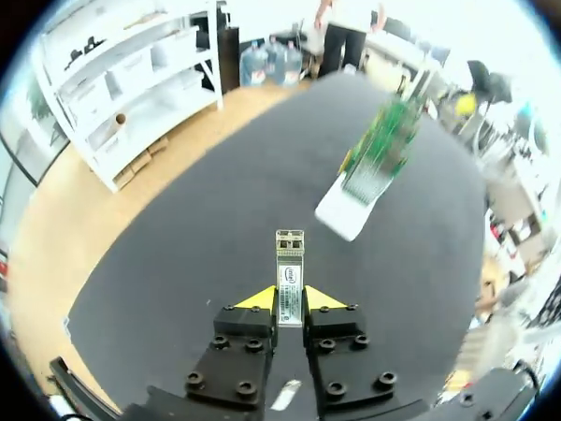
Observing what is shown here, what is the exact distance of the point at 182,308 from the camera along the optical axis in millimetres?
228

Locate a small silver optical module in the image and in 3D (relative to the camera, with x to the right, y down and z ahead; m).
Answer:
(288,276), at (0.004, 0.037, 0.106)

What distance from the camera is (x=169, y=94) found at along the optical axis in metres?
1.128

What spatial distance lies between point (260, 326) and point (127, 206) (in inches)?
56.92

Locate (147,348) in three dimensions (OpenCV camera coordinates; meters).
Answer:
(-0.202, 0.202, 0.187)

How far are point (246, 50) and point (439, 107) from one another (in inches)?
99.10

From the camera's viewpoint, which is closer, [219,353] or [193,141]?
[219,353]

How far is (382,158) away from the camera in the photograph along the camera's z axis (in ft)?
0.666

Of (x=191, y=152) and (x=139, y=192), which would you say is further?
(x=191, y=152)

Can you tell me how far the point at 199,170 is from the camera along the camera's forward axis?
1.090 feet

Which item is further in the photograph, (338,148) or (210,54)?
(210,54)

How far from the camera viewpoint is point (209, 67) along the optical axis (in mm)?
1273

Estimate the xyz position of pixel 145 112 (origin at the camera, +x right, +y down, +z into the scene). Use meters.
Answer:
(-1.157, -0.830, 1.227)

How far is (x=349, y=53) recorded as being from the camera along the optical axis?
134.5 cm

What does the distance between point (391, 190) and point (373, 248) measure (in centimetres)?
13.9

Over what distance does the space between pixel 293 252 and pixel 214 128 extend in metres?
1.582

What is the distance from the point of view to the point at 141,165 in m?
1.172

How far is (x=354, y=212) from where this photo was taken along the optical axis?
316 mm
